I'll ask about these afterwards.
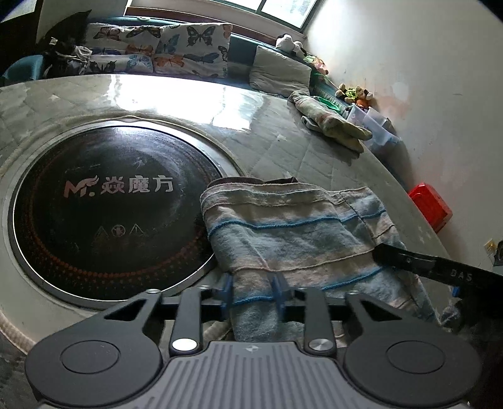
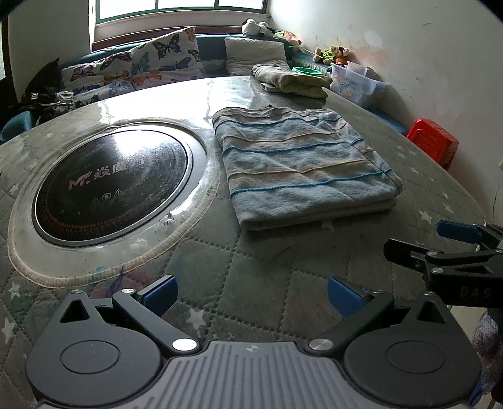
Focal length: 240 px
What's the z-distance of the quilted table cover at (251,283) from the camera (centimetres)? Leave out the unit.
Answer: 18.3
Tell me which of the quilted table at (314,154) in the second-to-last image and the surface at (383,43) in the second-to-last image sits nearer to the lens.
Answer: quilted table at (314,154) in the second-to-last image
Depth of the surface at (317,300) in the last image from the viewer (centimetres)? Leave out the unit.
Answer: 17.7
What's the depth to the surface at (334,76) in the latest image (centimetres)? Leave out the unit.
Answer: 156.3
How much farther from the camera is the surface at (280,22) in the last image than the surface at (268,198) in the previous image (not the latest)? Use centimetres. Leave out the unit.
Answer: 184.3
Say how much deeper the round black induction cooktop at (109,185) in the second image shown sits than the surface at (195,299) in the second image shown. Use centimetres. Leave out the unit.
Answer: 7.7
